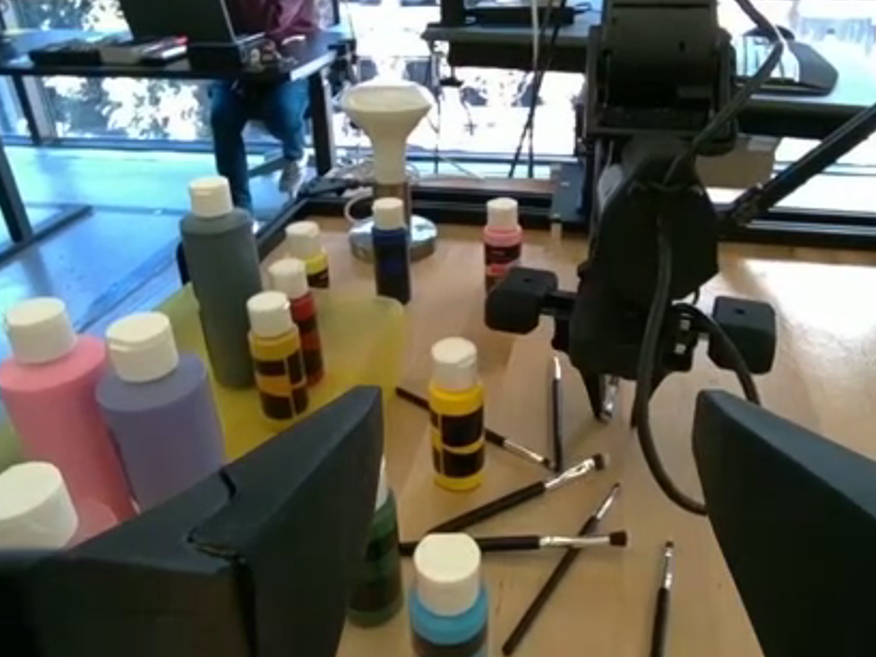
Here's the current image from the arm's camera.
[request] How far left or right of the fingertips is the grey bottle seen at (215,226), in millimetres? Roughly is fine. Write numbers in words.
[reply] one hundred ninety-one millimetres to the left
[request] How much more forward travel do the fingers need to be level with the grey bottle, in millimetres? Roughly is fine. Write numbers in words.
[reply] three hundred seventy-six millimetres
